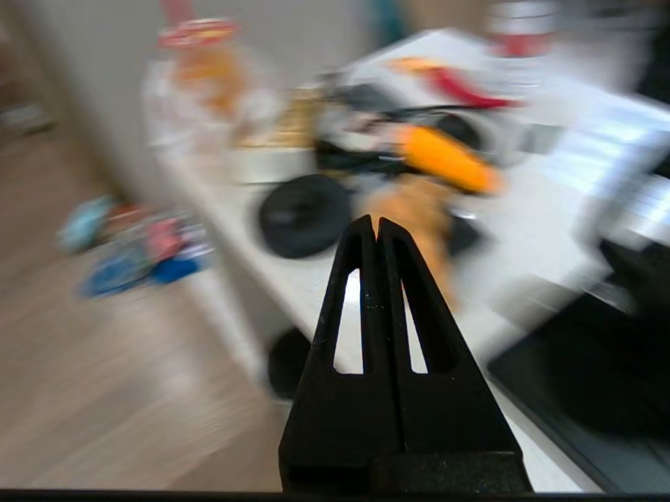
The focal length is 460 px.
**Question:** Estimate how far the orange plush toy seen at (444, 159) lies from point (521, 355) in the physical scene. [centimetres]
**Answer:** approx 24.0 centimetres

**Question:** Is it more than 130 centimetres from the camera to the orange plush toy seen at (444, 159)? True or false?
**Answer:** false

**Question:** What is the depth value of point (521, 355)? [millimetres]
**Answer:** Maybe 400 millimetres.

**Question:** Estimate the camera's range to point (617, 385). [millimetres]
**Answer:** 370 millimetres.

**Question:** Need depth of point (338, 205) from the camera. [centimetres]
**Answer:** It's about 53.4 centimetres away.

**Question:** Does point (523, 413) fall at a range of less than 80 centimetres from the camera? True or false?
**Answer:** true

